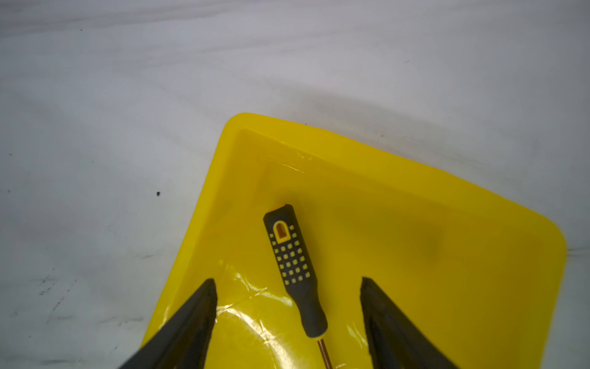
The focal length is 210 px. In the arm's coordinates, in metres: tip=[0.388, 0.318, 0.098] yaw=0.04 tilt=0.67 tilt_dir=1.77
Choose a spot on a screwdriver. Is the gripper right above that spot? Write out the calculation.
Screwdriver: pixel (283, 231)
Where the gripper would land: (300, 274)
Gap right in the picture: about -0.012 m
Gap up in the picture: about 0.027 m
Picture right, in the arm's axes = (cos(yaw), sin(yaw)) = (cos(0.04), sin(0.04)) = (0.999, 0.040)
Picture up, in the arm's axes = (-sin(yaw), cos(yaw)) = (-0.040, 0.999)
Move = gap right * picture right + gap up * picture up = -0.012 * (0.999, 0.040) + 0.027 * (-0.040, 0.999) = (-0.013, 0.026) m
New position = tip + move = (0.388, 0.318) + (-0.013, 0.026) = (0.375, 0.344) m
Distance to move = sqrt((-0.013)^2 + 0.026^2) = 0.029 m
Lined up (within 0.02 m)? 0.029 >= 0.02, so no
